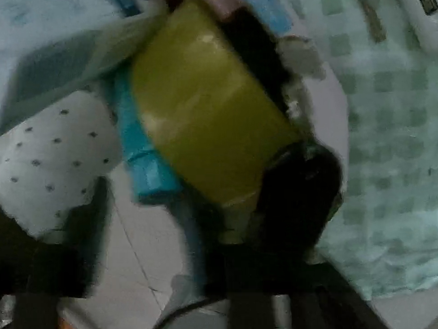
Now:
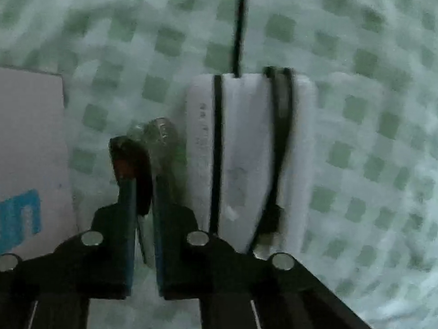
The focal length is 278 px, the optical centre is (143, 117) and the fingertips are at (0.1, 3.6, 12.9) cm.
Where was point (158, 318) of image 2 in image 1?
[416, 89]
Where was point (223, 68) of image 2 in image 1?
out of view
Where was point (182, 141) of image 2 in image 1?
out of view
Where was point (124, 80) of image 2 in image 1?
out of view
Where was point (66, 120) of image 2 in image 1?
out of view
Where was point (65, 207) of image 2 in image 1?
[294, 13]
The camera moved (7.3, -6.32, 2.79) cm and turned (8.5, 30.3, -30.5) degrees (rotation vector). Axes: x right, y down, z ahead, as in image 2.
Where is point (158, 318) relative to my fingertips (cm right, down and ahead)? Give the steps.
In image 1: (416, 89)
Lens distortion: too large to triangulate
Depth ~ 16.5 cm
Right of the camera ~ 1.1 cm
Down from the camera ~ 14.8 cm
From the fingertips = (right, down, depth) - fingertips = (1.1, 14.8, 16.5) - (0.1, 3.6, 12.9) = (1.0, 11.2, 3.6) cm
Would the fingertips close on that exact spot? no
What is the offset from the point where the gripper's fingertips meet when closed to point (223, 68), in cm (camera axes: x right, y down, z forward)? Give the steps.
In image 1: out of view, so can't triangulate
Depth ~ 14.7 cm
Right of the camera ~ 4.4 cm
Down from the camera ~ -2.7 cm
From the fingertips = (right, down, depth) - fingertips = (4.4, -2.7, 14.7) - (0.1, 3.6, 12.9) = (4.3, -6.3, 1.8) cm
Would the fingertips close on that exact spot? no
